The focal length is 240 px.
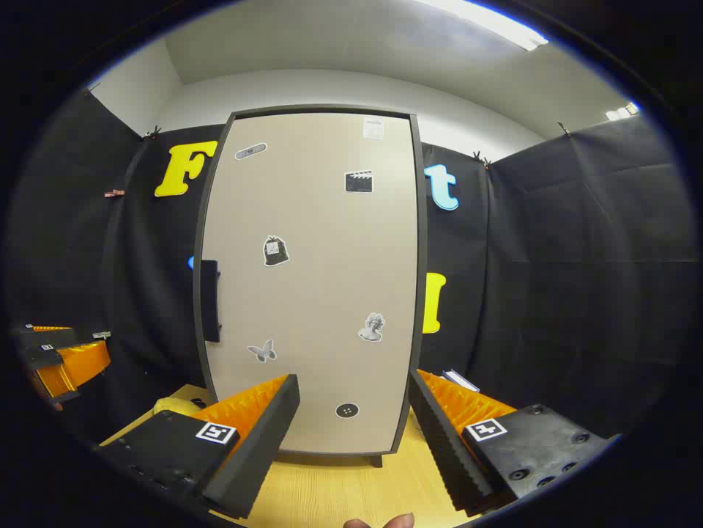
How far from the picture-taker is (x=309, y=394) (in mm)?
337

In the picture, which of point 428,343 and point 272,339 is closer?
point 272,339

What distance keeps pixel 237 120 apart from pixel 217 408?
0.539 metres

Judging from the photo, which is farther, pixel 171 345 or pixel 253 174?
pixel 171 345

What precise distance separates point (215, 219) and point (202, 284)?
5.06 inches

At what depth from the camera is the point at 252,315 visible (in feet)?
1.126

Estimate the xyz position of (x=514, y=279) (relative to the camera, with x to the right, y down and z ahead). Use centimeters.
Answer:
(75.3, 7.7, 89.8)

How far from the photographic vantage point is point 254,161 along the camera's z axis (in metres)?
0.359

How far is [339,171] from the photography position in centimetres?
35.9

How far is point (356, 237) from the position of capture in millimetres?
353

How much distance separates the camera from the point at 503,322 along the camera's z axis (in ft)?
2.979

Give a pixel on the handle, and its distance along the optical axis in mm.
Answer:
(209, 301), 316 mm

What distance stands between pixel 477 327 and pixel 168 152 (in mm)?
1833

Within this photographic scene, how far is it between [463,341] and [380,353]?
34.75 inches

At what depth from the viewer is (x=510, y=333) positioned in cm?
86.2

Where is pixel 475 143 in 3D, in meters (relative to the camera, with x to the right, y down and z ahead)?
(0.781, -0.867, 1.150)

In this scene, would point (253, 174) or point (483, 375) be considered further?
point (483, 375)

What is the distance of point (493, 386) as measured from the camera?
850 mm
